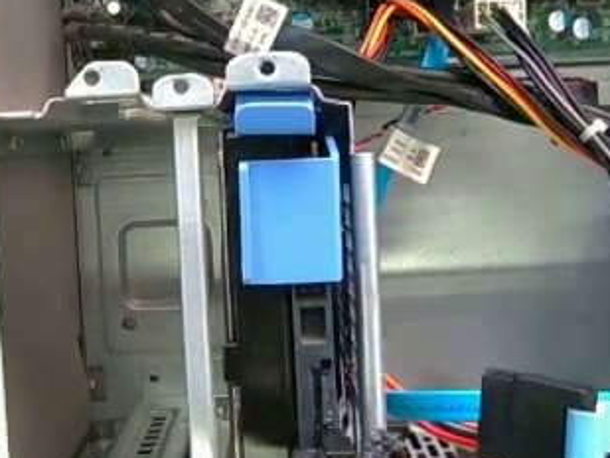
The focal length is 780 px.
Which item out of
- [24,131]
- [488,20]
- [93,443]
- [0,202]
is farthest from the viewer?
[93,443]

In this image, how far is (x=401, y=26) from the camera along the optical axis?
11.70 inches

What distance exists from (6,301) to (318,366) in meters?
0.102

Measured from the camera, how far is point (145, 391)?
0.321m

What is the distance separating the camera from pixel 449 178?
1.058 ft

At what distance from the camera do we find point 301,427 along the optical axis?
17.2cm

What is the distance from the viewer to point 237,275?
0.549 ft

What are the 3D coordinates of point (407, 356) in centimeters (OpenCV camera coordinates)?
(4.3, 5.3, 33.0)

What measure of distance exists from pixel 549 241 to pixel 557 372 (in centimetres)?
5.5

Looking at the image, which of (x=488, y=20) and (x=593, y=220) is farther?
(x=593, y=220)

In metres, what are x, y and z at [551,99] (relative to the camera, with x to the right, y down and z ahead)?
(0.079, -0.042, 0.250)

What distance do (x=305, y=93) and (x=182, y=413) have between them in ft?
0.602

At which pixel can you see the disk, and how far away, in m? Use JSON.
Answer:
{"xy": [287, 285], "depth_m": 0.168}

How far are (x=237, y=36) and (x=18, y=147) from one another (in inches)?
2.99

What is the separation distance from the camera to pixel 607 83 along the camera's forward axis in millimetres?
309

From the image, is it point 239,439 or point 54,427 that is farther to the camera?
point 54,427

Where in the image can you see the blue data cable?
(589, 427)

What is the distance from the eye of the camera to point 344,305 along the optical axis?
174 mm

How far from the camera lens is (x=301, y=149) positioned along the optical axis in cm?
16.7
